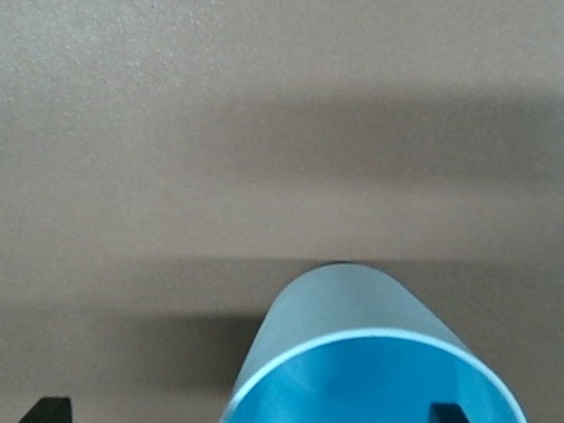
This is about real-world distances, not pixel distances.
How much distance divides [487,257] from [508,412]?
8.2cm

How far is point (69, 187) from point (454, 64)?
0.138 metres

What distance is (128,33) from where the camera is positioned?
0.199 metres

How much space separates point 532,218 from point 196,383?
136 millimetres

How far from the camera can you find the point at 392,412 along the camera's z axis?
207 millimetres

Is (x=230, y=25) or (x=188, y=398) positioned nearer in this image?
(x=230, y=25)

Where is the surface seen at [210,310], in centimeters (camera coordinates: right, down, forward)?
(-2.6, 3.6, 22.0)

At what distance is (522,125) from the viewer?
0.668 feet

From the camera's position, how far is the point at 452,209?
21.0cm

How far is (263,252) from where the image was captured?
21.5cm

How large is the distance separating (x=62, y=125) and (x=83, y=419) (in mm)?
111

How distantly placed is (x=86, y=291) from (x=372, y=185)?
4.31 inches

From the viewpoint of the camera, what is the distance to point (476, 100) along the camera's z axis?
0.202 m

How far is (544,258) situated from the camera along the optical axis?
0.214 meters

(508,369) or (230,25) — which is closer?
(230,25)

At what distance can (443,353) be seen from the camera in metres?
0.197

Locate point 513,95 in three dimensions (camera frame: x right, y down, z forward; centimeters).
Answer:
(7.8, -3.9, 20.2)

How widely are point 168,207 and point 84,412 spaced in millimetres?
88

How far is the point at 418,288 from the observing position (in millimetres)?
217

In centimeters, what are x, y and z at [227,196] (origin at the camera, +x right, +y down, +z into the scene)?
(-1.9, -0.5, 21.1)
